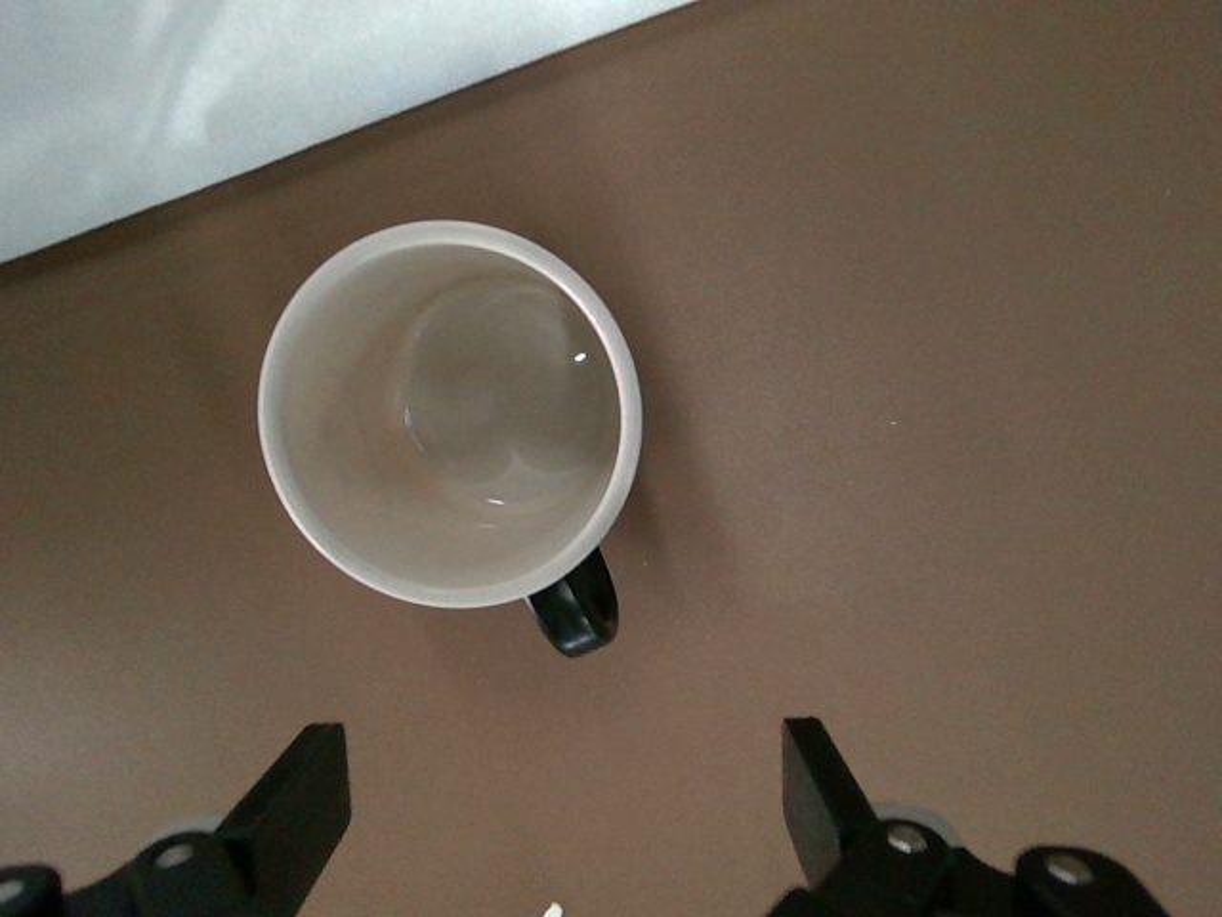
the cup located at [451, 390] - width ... 9 centimeters.
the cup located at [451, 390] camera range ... 27 centimeters.
